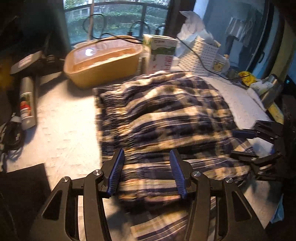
At what distance from the camera does the tan tub at (103, 61) appear in cm? Use a full sentence.
Answer:
Relative to the camera, the tan tub at (103, 61) sits at a depth of 17 centimeters.
Find the real distance, not the image one, between the tan tub at (103, 61) and the white textured table cover at (65, 130). In cm, please. Use a full sentence.
Answer:
Taking depth into account, the tan tub at (103, 61) and the white textured table cover at (65, 130) are 14 centimeters apart.
How far away does the spot at (220, 160) sit from the point where this was shot in cm? Use a full sentence.
Answer:
Seen from the camera, the spot at (220, 160) lies at a depth of 12 centimeters.
Depth reading at the spot at (191, 67) in cm? Use a full sentence.
Answer:
Relative to the camera, the spot at (191, 67) sits at a depth of 30 centimeters.
Give me the range from the camera to the white textured table cover at (65, 130). In cm, please. Use a full sentence.
Answer:
From the lens, the white textured table cover at (65, 130) is about 15 centimeters away.
